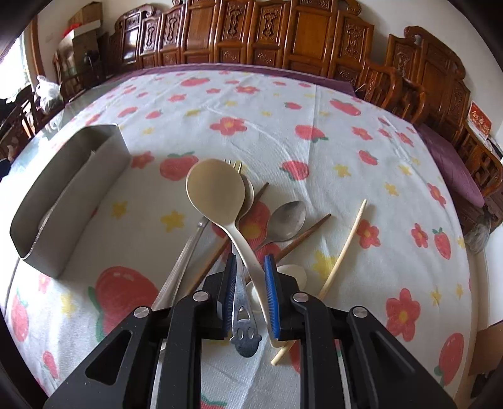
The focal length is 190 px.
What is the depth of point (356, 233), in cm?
17.7
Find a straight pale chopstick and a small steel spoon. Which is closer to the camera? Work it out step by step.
Straight pale chopstick: pixel (283, 351), depth ≈ 11.5 cm
Small steel spoon: pixel (287, 220), depth ≈ 17.3 cm
Compare the depths: 11.5 < 17.3
Closer to the camera: straight pale chopstick
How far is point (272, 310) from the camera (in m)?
0.078
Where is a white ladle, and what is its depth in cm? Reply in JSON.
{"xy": [215, 188], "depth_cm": 17.1}
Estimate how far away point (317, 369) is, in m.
0.042
